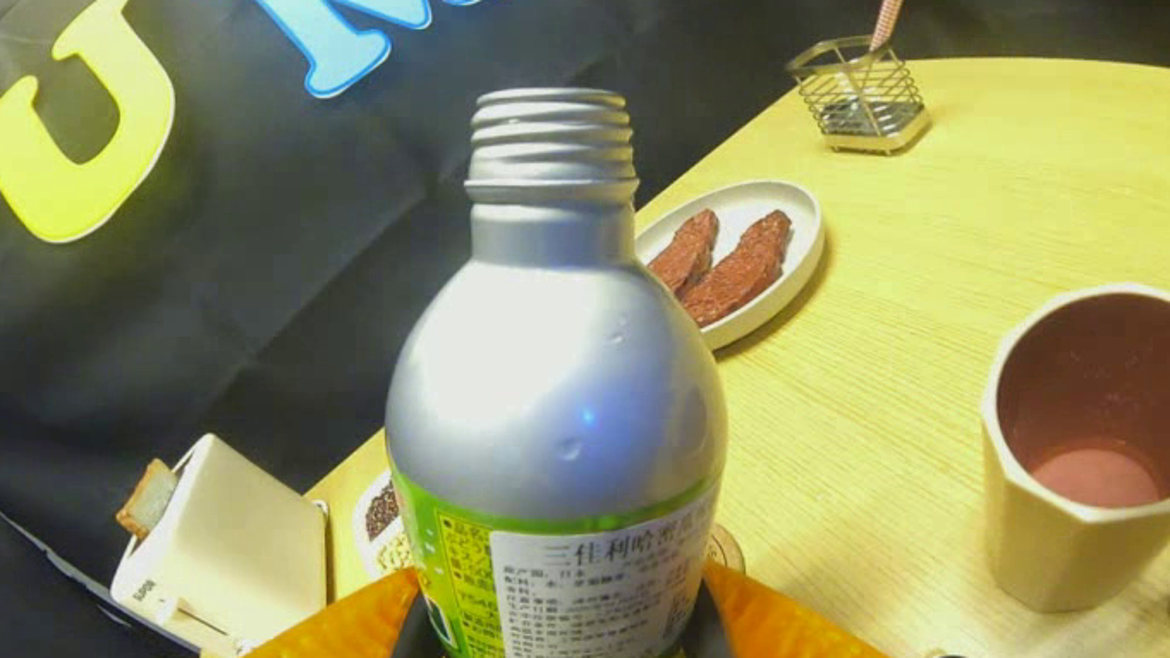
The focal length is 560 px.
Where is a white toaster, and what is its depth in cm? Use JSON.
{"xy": [224, 547], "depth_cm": 32.2}
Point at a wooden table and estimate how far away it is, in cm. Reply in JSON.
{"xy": [944, 272], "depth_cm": 29.5}
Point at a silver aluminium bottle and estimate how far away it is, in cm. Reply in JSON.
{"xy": [555, 392], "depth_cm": 8.0}
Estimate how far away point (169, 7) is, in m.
0.42
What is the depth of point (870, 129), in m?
0.44
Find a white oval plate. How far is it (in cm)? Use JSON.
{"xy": [794, 265], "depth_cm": 34.9}
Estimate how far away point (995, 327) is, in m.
0.24
